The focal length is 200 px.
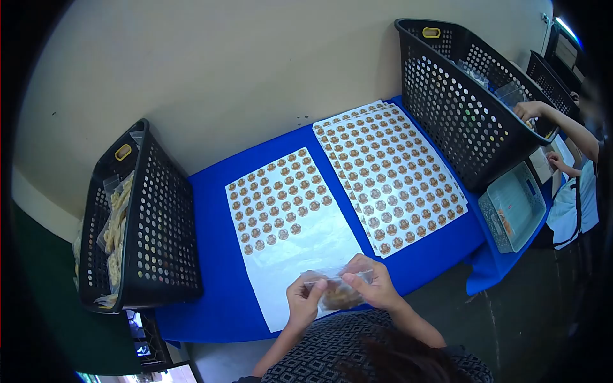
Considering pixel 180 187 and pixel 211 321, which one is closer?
pixel 211 321

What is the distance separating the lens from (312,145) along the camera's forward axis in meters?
0.664

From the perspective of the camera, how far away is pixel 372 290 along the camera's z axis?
9.43 inches

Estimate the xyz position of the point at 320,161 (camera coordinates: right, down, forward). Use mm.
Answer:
(27, -76, 628)

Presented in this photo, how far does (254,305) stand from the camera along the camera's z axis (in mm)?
452

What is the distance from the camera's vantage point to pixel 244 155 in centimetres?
66.6

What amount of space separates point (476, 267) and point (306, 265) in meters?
0.607

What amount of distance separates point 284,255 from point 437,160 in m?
0.562

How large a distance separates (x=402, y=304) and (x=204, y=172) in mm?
711

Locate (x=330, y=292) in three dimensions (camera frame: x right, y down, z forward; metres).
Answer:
(0.030, 0.174, 0.283)

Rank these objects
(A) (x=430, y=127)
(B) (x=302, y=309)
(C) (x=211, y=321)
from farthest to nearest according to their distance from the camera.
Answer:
1. (A) (x=430, y=127)
2. (C) (x=211, y=321)
3. (B) (x=302, y=309)

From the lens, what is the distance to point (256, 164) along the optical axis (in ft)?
2.171

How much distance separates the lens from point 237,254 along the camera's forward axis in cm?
53.1

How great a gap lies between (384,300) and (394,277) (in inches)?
9.08

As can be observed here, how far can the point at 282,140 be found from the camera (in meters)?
0.690

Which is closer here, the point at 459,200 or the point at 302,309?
the point at 302,309

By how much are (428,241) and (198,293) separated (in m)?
0.688

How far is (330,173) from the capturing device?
60.1 centimetres

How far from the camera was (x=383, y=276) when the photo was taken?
0.823 ft

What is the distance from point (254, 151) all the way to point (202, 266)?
1.433 feet

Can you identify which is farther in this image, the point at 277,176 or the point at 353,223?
the point at 277,176

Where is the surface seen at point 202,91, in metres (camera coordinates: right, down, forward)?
(-0.361, -0.310, 0.524)

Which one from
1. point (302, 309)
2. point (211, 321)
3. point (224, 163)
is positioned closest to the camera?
point (302, 309)
